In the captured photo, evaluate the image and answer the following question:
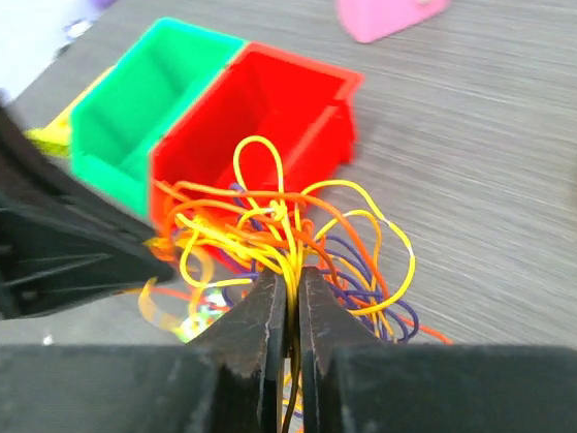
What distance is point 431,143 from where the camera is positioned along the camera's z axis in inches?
15.64

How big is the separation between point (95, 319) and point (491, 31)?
1.548ft

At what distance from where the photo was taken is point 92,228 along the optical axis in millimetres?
212

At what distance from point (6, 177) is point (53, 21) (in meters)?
0.604

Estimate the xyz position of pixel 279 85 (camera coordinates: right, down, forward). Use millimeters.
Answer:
(-8, -123, 421)

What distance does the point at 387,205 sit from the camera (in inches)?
14.88

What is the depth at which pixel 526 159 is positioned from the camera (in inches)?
14.35

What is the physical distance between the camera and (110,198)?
0.465m

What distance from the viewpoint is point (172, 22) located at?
0.458 metres

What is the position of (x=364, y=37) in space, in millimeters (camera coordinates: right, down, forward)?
(82, -192, 479)

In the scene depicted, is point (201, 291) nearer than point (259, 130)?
Yes

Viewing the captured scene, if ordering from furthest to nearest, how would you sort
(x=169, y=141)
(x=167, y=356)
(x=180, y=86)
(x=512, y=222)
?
(x=180, y=86)
(x=169, y=141)
(x=512, y=222)
(x=167, y=356)

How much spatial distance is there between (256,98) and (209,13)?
0.230m

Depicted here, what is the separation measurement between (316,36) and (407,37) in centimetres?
10.3

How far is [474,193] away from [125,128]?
13.79 inches

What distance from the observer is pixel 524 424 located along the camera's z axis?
0.030 meters

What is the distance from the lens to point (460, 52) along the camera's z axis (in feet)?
1.453

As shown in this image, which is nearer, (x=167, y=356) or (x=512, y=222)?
(x=167, y=356)

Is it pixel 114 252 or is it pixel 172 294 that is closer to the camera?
pixel 114 252

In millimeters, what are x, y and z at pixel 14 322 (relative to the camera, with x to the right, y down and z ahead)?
(-254, 99, 418)

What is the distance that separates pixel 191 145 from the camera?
0.391 m

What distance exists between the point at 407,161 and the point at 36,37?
58.8 centimetres

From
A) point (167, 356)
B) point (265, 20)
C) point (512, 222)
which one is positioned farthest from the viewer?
point (265, 20)
